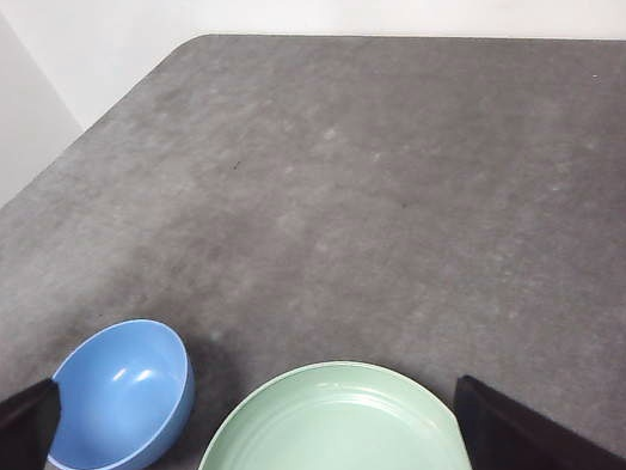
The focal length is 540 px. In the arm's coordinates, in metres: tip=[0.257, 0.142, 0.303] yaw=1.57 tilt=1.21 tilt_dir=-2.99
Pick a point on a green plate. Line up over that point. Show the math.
Green plate: pixel (339, 464)
Where the gripper would land: below the picture
Gap right in the picture ~ -0.041 m
Gap up in the picture ~ 0.114 m
Picture right, in the arm's axes = (cos(yaw), sin(yaw)) = (cos(1.57), sin(1.57)) = (0.001, 1.000)
Picture up, in the arm's axes = (-sin(yaw), cos(yaw)) = (-1.000, 0.001)
Move = gap right * picture right + gap up * picture up = -0.041 * (0.001, 1.000) + 0.114 * (-1.000, 0.001) = (-0.114, -0.041) m
Target = tip + move = (0.257, 0.142) + (-0.114, -0.041) = (0.143, 0.101) m
Length of the move = sqrt((-0.114)**2 + (-0.041)**2) = 0.121 m
Lined up already (within 0.02 m)? 0.121 >= 0.02, so no
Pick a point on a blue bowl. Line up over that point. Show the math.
Blue bowl: pixel (122, 396)
Where the gripper would land: below the picture
Gap right in the picture ~ -0.228 m
Gap up in the picture ~ 0.205 m
Picture right, in the arm's axes = (cos(yaw), sin(yaw)) = (cos(1.57), sin(1.57)) = (0.001, 1.000)
Picture up, in the arm's axes = (-sin(yaw), cos(yaw)) = (-1.000, 0.001)
Move = gap right * picture right + gap up * picture up = -0.228 * (0.001, 1.000) + 0.205 * (-1.000, 0.001) = (-0.205, -0.228) m
Target = tip + move = (0.257, 0.142) + (-0.205, -0.228) = (0.052, -0.086) m
Length of the move = sqrt((-0.205)**2 + (-0.228)**2) = 0.307 m
Lined up already (within 0.02 m)? 0.307 >= 0.02, so no
